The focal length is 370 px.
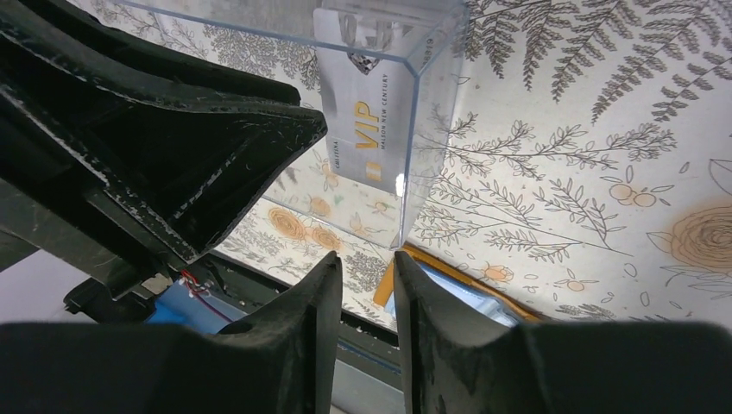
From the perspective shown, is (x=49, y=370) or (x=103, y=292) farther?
(x=103, y=292)

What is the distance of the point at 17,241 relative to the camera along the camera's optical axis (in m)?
0.107

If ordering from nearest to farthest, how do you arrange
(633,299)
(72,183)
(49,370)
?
(49,370), (72,183), (633,299)

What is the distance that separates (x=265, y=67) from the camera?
0.722ft

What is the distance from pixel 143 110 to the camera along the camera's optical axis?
112mm

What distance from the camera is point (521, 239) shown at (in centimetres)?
22.2

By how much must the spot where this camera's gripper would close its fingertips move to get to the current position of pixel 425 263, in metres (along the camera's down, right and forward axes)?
(0.020, 0.041, 0.123)

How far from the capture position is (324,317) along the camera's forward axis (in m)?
0.094

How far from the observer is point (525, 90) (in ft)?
0.533

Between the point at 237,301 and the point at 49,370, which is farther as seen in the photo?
the point at 237,301

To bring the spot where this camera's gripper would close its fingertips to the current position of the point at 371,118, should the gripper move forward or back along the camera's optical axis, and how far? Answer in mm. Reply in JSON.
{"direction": "forward", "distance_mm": 21}

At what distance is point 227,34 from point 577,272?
0.816 ft

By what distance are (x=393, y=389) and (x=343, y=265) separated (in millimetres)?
264

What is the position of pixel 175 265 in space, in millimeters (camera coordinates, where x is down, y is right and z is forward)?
(20, -72, 138)

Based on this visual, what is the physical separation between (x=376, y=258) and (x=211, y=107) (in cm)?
20.8

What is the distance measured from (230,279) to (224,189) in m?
0.395

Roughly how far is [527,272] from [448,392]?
204mm

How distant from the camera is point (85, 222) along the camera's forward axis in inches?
4.28

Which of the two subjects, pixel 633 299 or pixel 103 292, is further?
pixel 103 292

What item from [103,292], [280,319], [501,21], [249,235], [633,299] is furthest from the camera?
[103,292]

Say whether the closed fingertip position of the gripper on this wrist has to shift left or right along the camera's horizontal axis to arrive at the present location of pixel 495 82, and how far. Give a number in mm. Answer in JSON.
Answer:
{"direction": "right", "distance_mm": 57}

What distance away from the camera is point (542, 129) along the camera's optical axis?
171 millimetres

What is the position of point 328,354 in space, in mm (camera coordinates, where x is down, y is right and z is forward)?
(40, -12, 105)

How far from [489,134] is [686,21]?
81mm

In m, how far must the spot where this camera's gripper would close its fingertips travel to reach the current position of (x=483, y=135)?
0.089

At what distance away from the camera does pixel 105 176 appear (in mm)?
103

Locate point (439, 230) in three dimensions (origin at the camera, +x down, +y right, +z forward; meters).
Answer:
(0.013, 0.047, 0.250)
